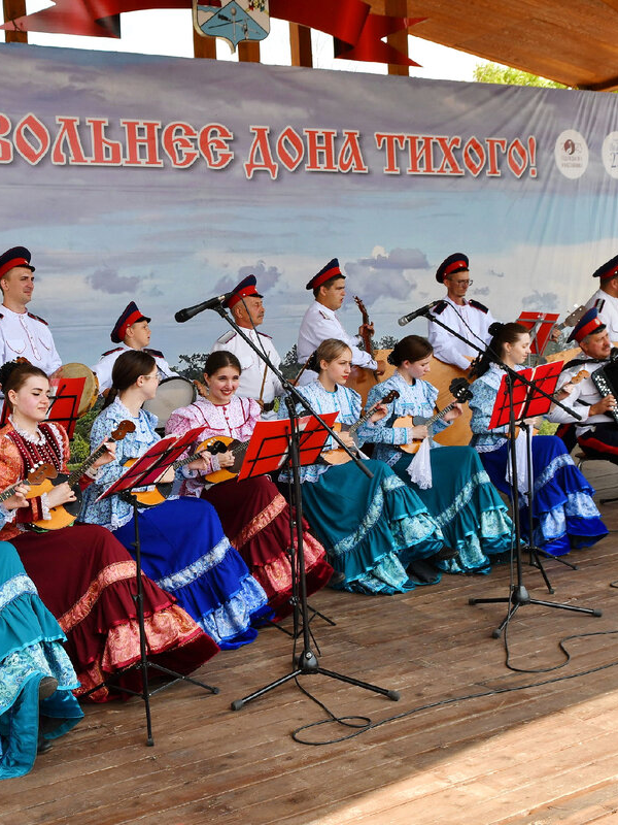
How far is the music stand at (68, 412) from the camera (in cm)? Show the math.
Edges: (83, 377), (68, 438)
Real span parallel to the image plane ≈ 27.8 cm
Span in the image = √((83 − 68)² + (438 − 377)²) = 63 px
Focal length ≈ 1040 px
Distance = focal length × real span ÷ span in the image = 1040 × 27.8 ÷ 63 = 458.9 cm
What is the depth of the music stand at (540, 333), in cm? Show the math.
Edges: (538, 311), (538, 355)
Real span parallel to the image plane ≈ 31.1 cm
Span in the image = 355 − 311 = 44 px
Distance = focal length × real span ÷ span in the image = 1040 × 31.1 ÷ 44 = 735.1 cm
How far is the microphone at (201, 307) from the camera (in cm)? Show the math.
Edges: (174, 316), (231, 295)
Real span parallel to the image plane ≈ 21.0 cm
Span in the image = √((231 − 174)² + (316 − 295)²) = 61 px
Distance = focal length × real span ÷ span in the image = 1040 × 21.0 ÷ 61 = 358.0 cm
